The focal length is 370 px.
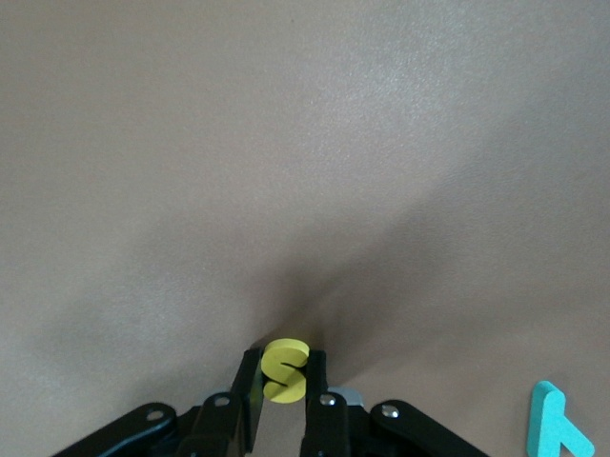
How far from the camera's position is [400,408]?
10.9 centimetres

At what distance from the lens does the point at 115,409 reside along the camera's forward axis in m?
0.160

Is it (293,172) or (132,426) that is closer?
(132,426)

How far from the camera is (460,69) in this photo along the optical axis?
14.0cm

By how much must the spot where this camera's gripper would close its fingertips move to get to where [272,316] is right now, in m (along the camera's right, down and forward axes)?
(-0.005, -0.027, -0.011)

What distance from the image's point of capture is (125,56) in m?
0.143

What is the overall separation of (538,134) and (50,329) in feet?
0.706

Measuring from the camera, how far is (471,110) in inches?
5.57

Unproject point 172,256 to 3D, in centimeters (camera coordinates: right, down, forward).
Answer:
(-5.5, 1.0, 15.2)

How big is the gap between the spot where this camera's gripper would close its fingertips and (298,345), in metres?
0.022

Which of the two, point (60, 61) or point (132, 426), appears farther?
point (60, 61)

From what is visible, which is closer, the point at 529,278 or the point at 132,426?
the point at 132,426

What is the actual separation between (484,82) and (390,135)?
0.041m

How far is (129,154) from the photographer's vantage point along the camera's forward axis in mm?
147

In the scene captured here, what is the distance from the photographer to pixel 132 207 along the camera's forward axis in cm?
15.0

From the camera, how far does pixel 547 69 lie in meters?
0.139

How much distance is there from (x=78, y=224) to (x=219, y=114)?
0.074 m

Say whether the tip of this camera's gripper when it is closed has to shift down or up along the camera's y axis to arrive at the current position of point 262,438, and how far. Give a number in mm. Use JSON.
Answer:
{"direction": "down", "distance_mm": 27}

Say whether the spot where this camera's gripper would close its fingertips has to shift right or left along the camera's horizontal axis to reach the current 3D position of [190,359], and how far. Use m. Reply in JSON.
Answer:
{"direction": "left", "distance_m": 0.040}

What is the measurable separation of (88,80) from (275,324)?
4.85 inches

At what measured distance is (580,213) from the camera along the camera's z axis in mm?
144

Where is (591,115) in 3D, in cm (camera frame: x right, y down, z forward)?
(10.8, -4.5, 14.0)

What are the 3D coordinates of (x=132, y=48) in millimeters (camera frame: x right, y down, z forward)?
(-69, -72, 143)

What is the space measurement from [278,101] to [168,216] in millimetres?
64

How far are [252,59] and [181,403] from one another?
146mm
